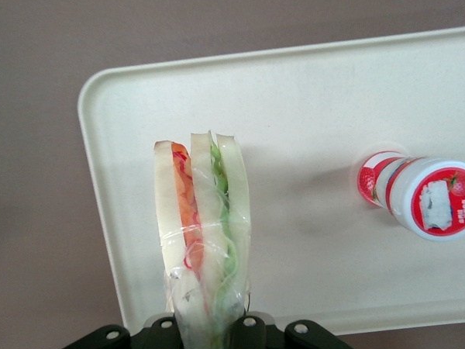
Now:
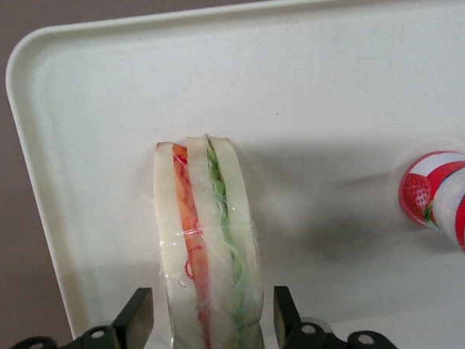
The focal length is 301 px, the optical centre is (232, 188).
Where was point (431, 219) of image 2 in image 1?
[376, 197]
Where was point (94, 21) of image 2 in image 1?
[139, 63]
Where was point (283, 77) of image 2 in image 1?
[272, 101]
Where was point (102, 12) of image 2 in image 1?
[145, 57]
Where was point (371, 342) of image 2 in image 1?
on the gripper
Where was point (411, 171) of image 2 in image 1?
[364, 165]
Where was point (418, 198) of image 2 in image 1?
[368, 183]
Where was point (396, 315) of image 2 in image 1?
[361, 275]
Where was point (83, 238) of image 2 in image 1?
[126, 219]
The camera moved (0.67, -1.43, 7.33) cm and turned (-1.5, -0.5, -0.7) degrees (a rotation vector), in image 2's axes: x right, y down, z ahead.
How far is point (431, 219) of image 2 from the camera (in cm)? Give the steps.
In image 1: (376, 197)
Lens distortion: small
Corrected for the turn = (376, 197) rotated by (1.5, 0.5, 0.7) degrees = (379, 191)
Shift in x = 379 - 431 = -52 px
Pixels from centre = 379 - 232 = 147 px
Depth = (focal length × move right - pixels from centre × move ahead) / shift = (301 × 0.67 - 147 × 7.33) / (-52) = (201.67 - 1077.51) / (-52) = -875.84 / (-52) = 16.8 cm
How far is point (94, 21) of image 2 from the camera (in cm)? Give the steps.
In image 1: (139, 63)
Lens distortion: small
Corrected for the turn = (139, 63) rotated by (1.5, 0.5, 0.7) degrees = (142, 53)
Shift in x = 142 - 94 = 48 px
Pixels from centre = 142 - 232 = -90 px
Depth = (focal length × move right - pixels from centre × move ahead) / shift = (301 × 0.67 - (-90) × 7.33) / 48 = (201.67 - (-659.7)) / 48 = 861.37 / 48 = 17.9 cm
